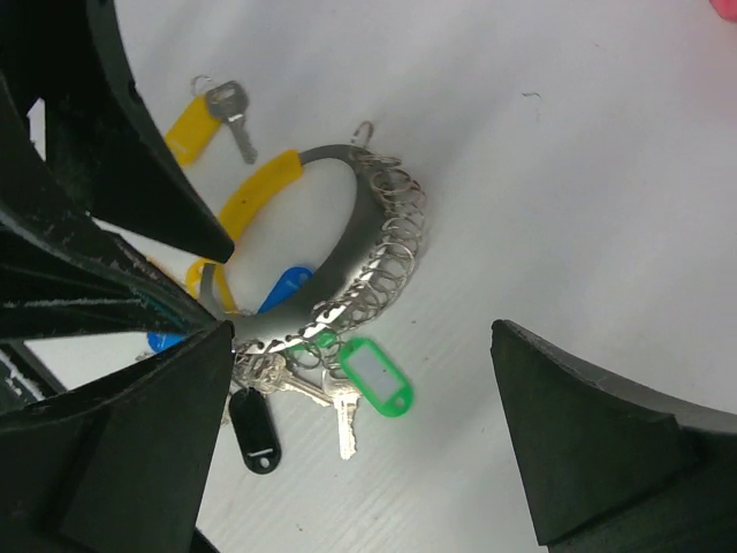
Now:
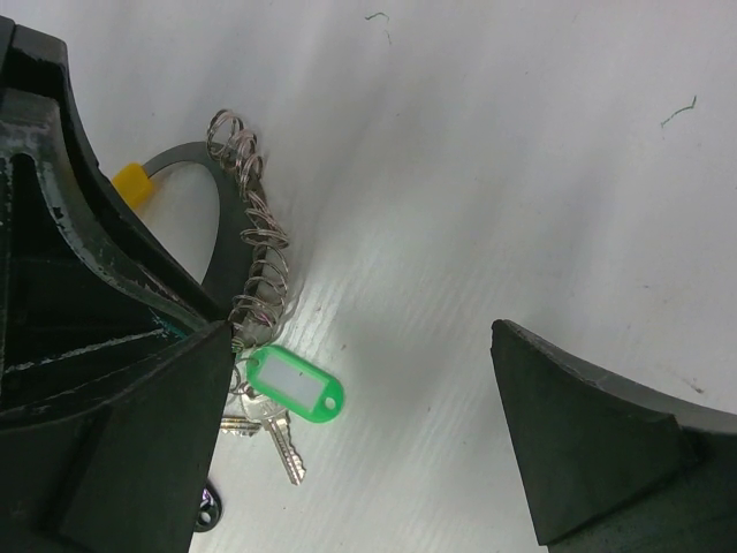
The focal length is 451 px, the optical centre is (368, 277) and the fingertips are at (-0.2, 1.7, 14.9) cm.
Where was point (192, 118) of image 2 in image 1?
[351, 124]
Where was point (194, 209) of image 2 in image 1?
[332, 200]
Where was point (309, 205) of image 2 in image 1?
[434, 231]
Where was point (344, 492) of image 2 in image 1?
[387, 477]
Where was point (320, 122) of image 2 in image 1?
[460, 165]
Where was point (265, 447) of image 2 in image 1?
[330, 420]
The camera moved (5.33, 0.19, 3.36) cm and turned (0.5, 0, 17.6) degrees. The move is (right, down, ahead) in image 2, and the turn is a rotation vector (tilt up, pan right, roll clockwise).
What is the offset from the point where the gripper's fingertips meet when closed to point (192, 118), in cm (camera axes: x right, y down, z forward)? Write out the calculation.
Same point in image 1: (351, 124)
Lens distortion: small
Without the rotation = (351, 124) rotated by (-0.5, 0, -17.6) degrees = (306, 141)
Parallax in x = 306 - 192 = 114 px
Pixels from centre = 306 - 368 = -62 px
Depth = (focal length * move right - pixels from centre * move ahead) / parallax = (451 * 5.33 - (-62) * 3.36) / 114 = (2403.83 - (-208.32)) / 114 = 2612.15 / 114 = 22.9 cm
Right of the camera = (x - centre x) * depth / focal length = (192 - 368) * 22.9 / 451 = -8.9 cm
Down from the camera = (y - centre y) * depth / focal length = (118 - 277) * 22.9 / 451 = -8.1 cm
From the fingertips = (right, down, depth) - fingertips = (-8.9, -8.1, 22.9) - (-0.2, 1.7, 14.9) = (-8.7, -9.8, 8.0) cm
Is that point where the fingertips would close? no
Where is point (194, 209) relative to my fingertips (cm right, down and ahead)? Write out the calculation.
Same point in image 1: (332, 200)
Lens distortion: small
Without the rotation = (332, 200) rotated by (-0.5, 0, -17.6) degrees = (311, 218)
Parallax in x = 311 - 194 = 117 px
Pixels from centre = 311 - 368 = -57 px
Depth = (focal length * move right - pixels from centre * move ahead) / parallax = (451 * 5.33 - (-57) * 3.36) / 117 = (2403.83 - (-191.52)) / 117 = 2595.35 / 117 = 22.2 cm
Right of the camera = (x - centre x) * depth / focal length = (194 - 368) * 22.2 / 451 = -8.6 cm
Down from the camera = (y - centre y) * depth / focal length = (209 - 277) * 22.2 / 451 = -3.3 cm
From the fingertips = (right, down, depth) - fingertips = (-8.6, -3.3, 22.2) - (-0.2, 1.7, 14.9) = (-8.4, -5.0, 7.3) cm
Is that point where the fingertips would close? no
